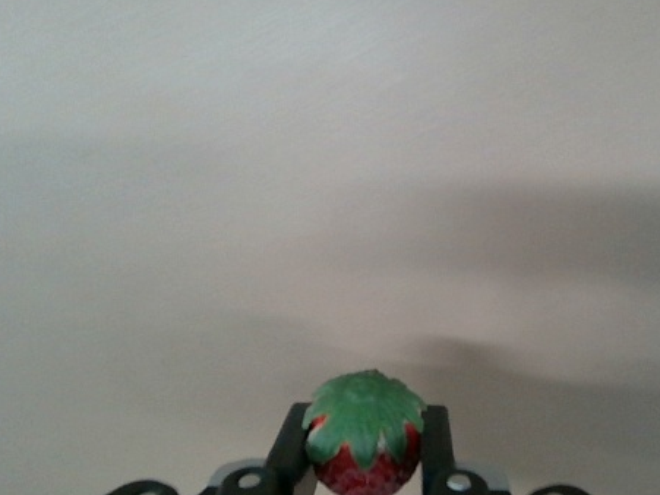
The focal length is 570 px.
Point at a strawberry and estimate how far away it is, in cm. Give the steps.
Location: (362, 423)
Endpoints: (308, 429), (419, 441)
Apparent size = √((419 − 308)² + (441 − 429)²) = 112 px
True size ≈ 2.7 cm
Depth = focal length × true size / apparent size = 570 × 2.7 / 112 = 13.7 cm
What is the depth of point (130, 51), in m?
0.203
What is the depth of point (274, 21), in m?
0.193
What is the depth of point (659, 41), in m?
0.176
